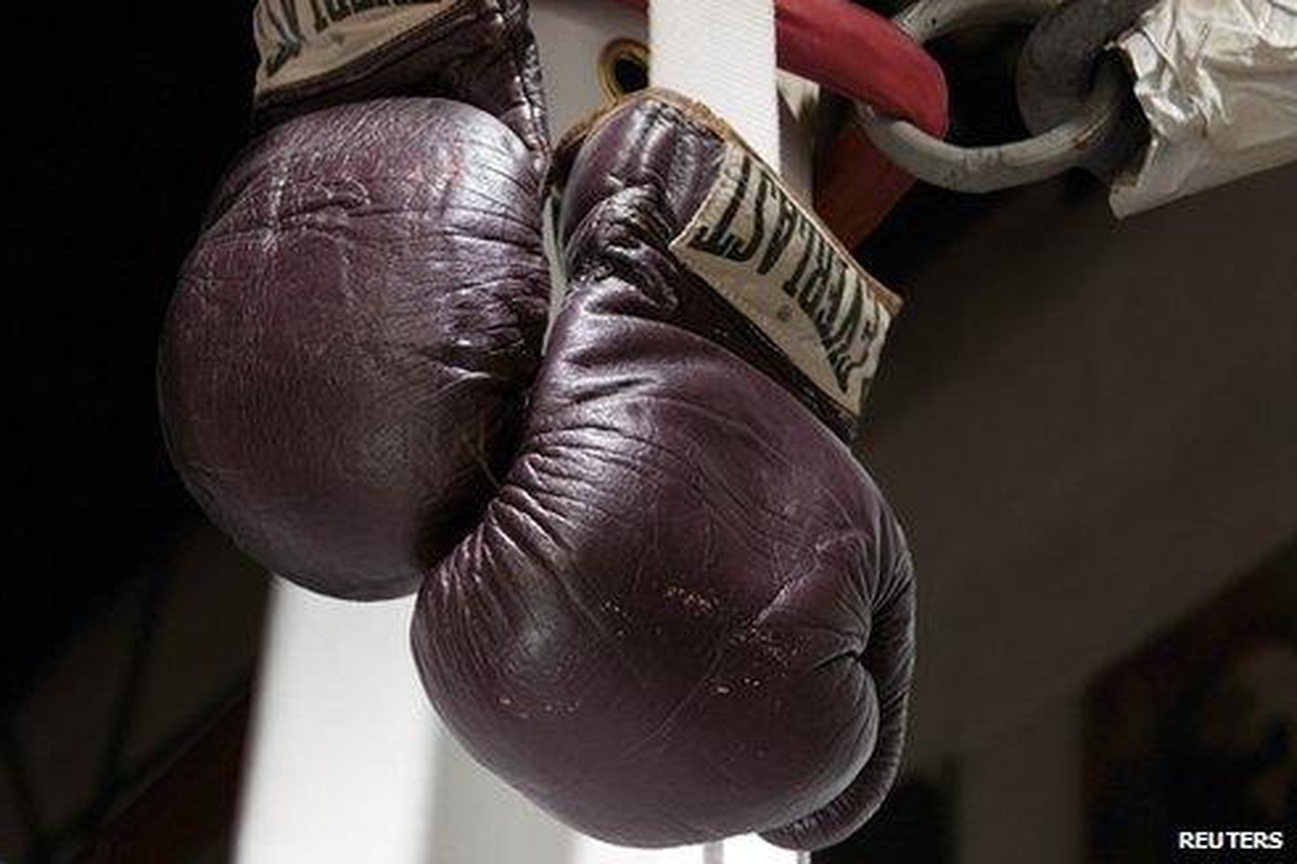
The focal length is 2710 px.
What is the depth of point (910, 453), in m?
1.22
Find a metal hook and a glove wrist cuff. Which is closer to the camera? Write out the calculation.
Metal hook: pixel (1081, 56), depth ≈ 103.7 cm
Glove wrist cuff: pixel (772, 265), depth ≈ 79.4 cm
Depths: 79.4 < 103.7
Answer: glove wrist cuff
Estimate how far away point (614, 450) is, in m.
0.73
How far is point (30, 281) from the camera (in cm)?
101.3
